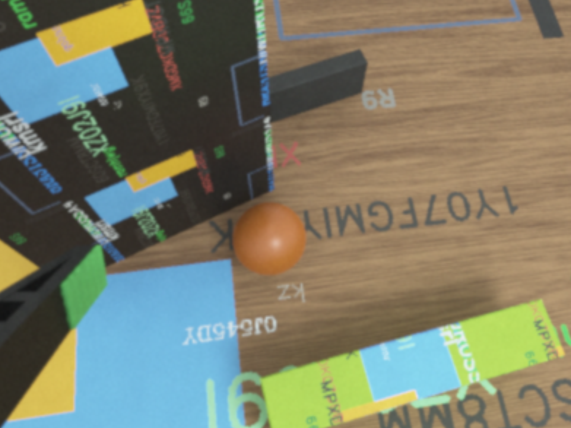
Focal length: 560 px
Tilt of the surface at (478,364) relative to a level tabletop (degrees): 0
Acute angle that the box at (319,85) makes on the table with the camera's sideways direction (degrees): 22
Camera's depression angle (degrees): 68
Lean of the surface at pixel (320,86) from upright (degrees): 0
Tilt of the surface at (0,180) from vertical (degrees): 0
